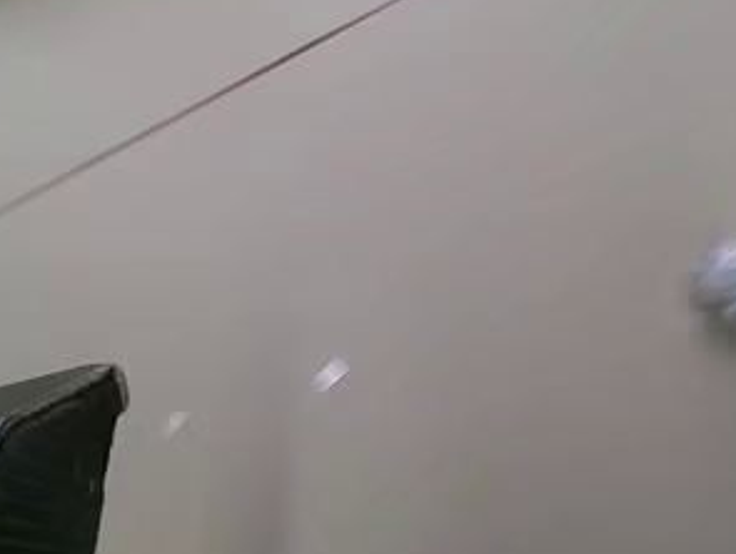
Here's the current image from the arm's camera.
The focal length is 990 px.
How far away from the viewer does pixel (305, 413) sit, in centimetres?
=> Close to 17.2 cm.
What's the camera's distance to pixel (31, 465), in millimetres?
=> About 76 mm from the camera.
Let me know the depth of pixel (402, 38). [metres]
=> Roughly 0.226 m.
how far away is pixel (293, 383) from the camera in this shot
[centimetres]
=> Depth: 17.8 cm.
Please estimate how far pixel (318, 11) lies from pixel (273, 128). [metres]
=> Estimated: 0.038 m.
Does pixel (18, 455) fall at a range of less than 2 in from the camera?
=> Nope
